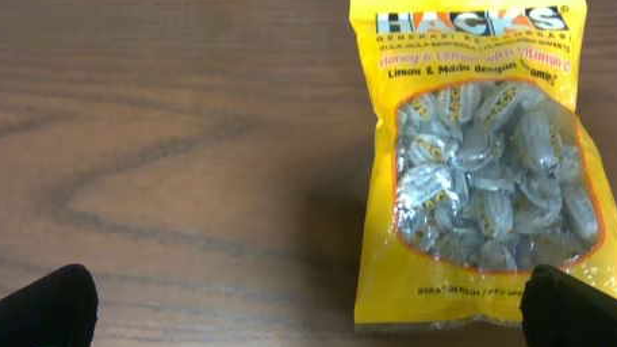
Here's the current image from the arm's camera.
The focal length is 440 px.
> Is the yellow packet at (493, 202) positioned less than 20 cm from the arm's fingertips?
yes
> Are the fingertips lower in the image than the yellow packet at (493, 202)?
yes
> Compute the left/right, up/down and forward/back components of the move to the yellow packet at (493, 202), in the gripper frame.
right 7.4 cm, then down 2.5 cm, then forward 7.8 cm
